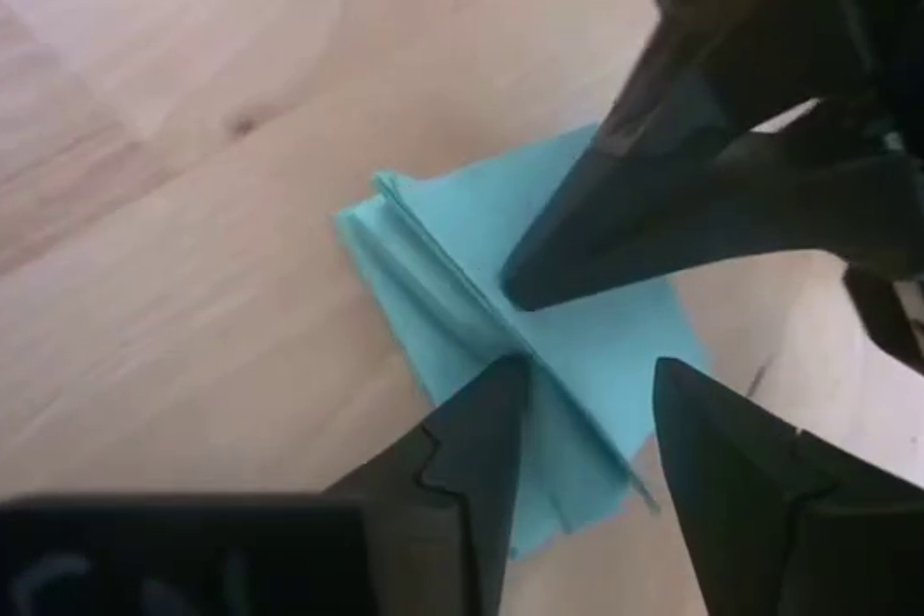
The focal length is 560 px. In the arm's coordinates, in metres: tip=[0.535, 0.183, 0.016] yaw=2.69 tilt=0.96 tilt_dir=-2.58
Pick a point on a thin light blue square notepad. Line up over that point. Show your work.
Thin light blue square notepad: at (431, 234)
Spot straight below the gripper: (548, 409)
Offset right in the picture ≈ -0.032 m
Offset up in the picture ≈ 0.030 m
Picture right, in the arm's axes = (cos(yaw), sin(yaw)) = (cos(2.69), sin(2.69)) = (-0.900, 0.436)
Picture up, in the arm's axes = (-sin(yaw), cos(yaw)) = (-0.436, -0.900)
Move = offset right * picture right + offset up * picture up = -0.032 * (-0.900, 0.436) + 0.030 * (-0.436, -0.900) = (0.016, -0.041) m
New position = tip + move = (0.535, 0.183) + (0.016, -0.041) = (0.551, 0.142) m
Distance to move = sqrt(0.016^2 + (-0.041)^2) = 0.044 m
Lined up before the move (within 0.02 m)? 0.044 >= 0.02, so no
